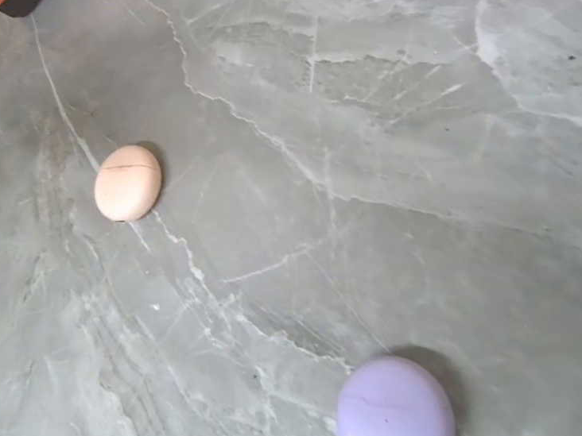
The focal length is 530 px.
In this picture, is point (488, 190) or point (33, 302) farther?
point (33, 302)

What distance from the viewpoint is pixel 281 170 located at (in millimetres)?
316

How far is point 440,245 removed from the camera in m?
0.27

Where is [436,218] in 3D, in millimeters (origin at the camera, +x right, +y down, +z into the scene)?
(69, -1, 270)

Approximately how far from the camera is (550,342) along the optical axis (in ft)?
0.78

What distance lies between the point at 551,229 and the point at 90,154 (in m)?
0.31

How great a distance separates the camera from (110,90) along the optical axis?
402 millimetres

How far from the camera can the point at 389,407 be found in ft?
0.77

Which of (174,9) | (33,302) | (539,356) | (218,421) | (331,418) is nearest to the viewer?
(539,356)

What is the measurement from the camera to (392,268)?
272 mm

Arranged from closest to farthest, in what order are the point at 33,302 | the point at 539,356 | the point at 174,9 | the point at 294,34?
the point at 539,356, the point at 294,34, the point at 33,302, the point at 174,9

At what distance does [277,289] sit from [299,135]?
86 millimetres

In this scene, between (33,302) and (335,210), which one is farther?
(33,302)

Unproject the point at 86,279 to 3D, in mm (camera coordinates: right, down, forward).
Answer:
(-141, 38, 356)

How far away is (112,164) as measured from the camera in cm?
34.9

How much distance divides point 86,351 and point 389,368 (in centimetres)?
20.0

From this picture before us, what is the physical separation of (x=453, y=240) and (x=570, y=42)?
106 millimetres

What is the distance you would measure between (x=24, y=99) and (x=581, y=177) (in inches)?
16.74

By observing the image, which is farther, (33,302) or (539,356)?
(33,302)

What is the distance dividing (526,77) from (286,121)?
12.9cm

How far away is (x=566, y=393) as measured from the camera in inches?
9.02

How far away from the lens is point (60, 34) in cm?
45.4

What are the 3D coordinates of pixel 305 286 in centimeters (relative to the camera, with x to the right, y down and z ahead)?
(0.6, 3.3, 28.8)
